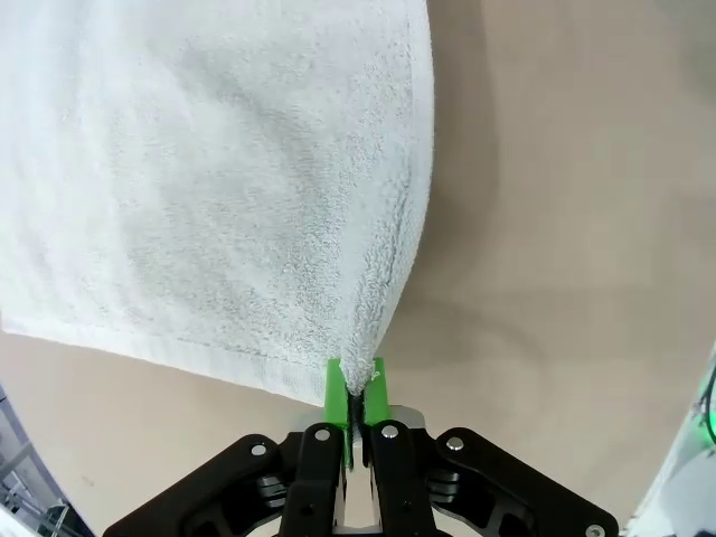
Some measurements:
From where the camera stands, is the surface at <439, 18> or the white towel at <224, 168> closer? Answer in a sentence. Between the white towel at <224, 168> and the surface at <439, 18>, the nearer to the camera turns out to be the surface at <439, 18>.
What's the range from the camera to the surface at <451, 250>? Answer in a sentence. In camera coordinates, the surface at <451, 250> has a depth of 16.1 cm.
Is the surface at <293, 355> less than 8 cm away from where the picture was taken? No.
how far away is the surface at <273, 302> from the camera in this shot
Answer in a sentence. The surface at <273, 302> lies at roughly 17.8 cm from the camera.
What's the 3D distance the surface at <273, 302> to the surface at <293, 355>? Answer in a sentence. Going straight from the surface at <273, 302> to the surface at <293, 355> covers 2.7 cm.
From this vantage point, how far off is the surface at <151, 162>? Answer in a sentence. The surface at <151, 162> has a depth from the camera of 16.9 cm.
